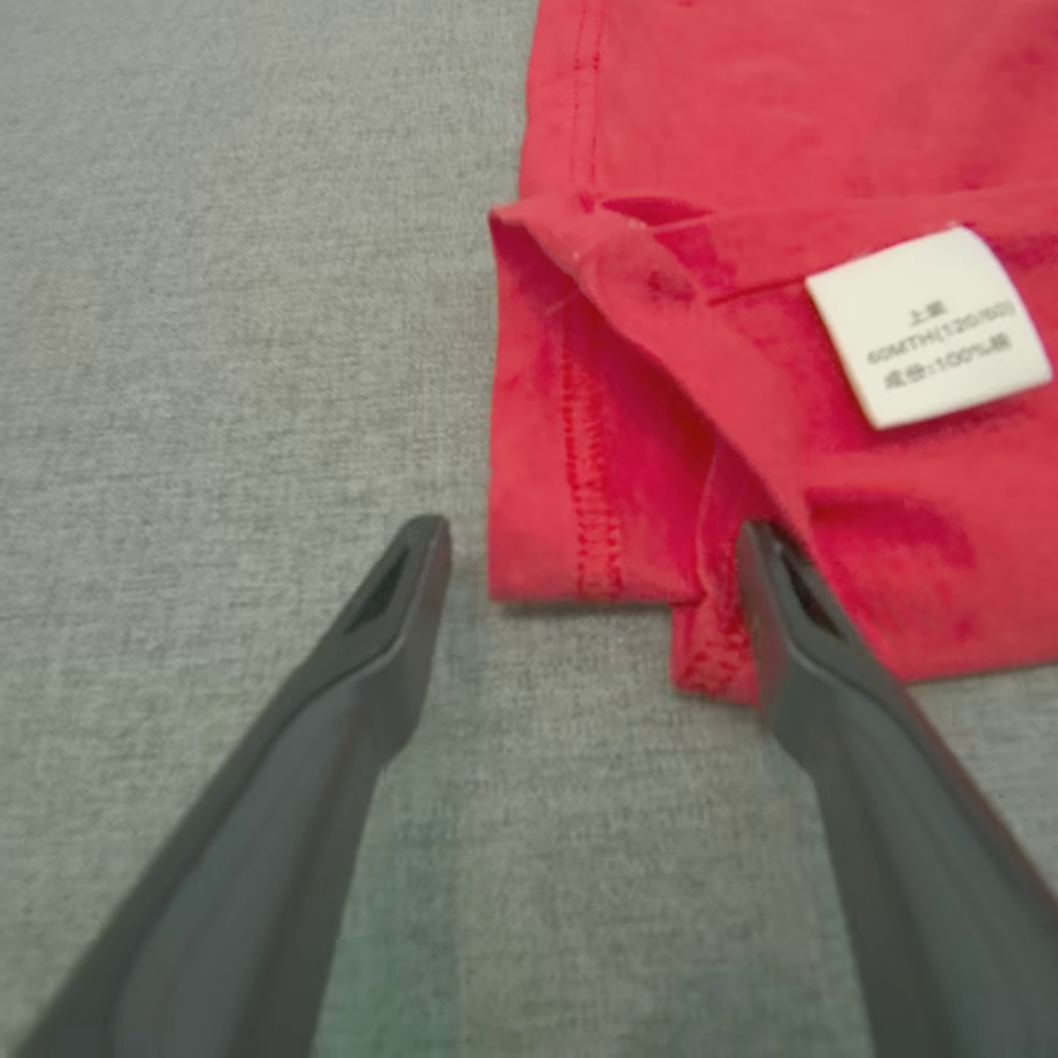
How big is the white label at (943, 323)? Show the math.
Real size ≈ 2.6 cm
Endpoints: (841, 361), (1019, 296)
Size in pixels = √((1019 − 841)² + (361 − 296)²) = 189 px
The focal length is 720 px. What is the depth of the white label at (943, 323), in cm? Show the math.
Distance = focal length × real size / size in pixels = 720 × 2.6 / 189 = 9.9 cm
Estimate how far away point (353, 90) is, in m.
0.18
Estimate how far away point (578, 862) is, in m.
0.09
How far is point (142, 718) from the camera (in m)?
0.10
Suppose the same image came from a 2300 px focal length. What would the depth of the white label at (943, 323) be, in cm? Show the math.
Distance = focal length × real size / size in pixels = 2300 × 2.6 / 189 = 31.6 cm
